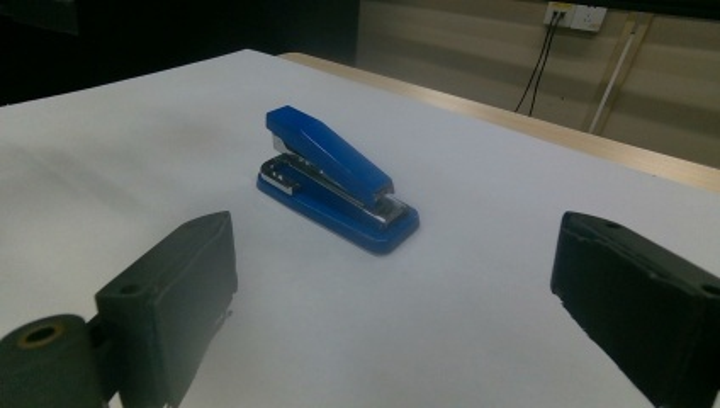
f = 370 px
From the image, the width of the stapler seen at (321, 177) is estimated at 58 millimetres.
